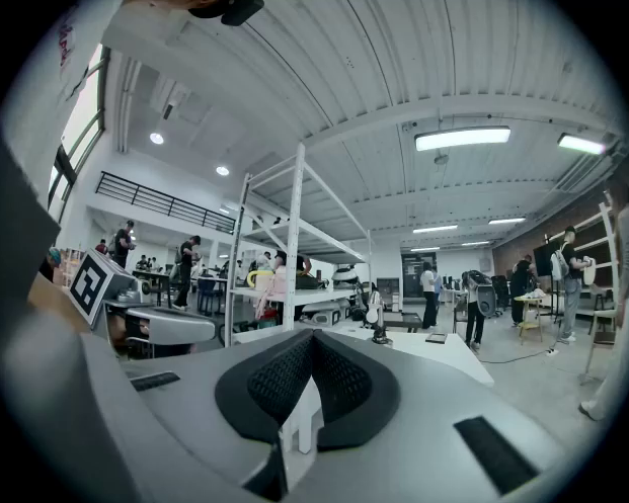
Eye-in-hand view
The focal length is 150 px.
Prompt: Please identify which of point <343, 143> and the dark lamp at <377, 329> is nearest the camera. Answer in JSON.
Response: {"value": "dark lamp at <377, 329>"}

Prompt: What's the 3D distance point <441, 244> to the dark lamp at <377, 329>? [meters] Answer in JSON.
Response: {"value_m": 5.82}

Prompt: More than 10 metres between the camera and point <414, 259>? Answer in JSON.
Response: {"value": false}

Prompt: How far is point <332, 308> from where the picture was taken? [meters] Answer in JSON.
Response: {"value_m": 1.49}

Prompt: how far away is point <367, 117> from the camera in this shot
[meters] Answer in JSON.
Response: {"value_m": 1.27}

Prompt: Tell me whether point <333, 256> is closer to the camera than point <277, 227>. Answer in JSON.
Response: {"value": false}

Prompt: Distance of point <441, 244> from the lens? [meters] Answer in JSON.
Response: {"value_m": 4.60}

